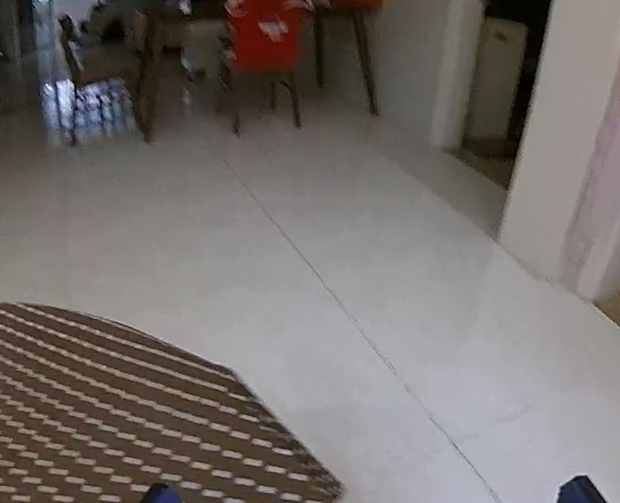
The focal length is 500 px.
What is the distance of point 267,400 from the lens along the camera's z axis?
1121mm

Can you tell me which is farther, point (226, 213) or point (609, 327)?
point (226, 213)

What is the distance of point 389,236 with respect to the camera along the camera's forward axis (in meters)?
1.782

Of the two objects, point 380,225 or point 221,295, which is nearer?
point 221,295

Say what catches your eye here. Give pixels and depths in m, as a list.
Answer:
- patterned table (167, 422): 0.242 m

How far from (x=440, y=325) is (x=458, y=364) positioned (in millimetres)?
161

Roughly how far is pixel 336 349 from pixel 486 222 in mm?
981

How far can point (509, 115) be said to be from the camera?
9.184ft

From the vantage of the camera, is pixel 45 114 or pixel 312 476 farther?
pixel 45 114

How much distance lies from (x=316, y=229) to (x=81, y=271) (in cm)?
83.6

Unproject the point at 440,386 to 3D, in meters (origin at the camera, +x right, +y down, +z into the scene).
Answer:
(0.319, 0.327, 1.168)

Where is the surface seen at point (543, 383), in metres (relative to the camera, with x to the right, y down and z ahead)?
(0.610, 0.332, 1.178)

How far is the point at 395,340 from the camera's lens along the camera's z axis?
51.70 inches

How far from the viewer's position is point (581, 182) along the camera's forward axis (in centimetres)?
140.8

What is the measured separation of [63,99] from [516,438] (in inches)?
149.77

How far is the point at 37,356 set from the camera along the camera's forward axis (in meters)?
0.279

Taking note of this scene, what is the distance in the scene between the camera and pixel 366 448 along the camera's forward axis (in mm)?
1006

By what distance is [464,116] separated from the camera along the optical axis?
2641mm
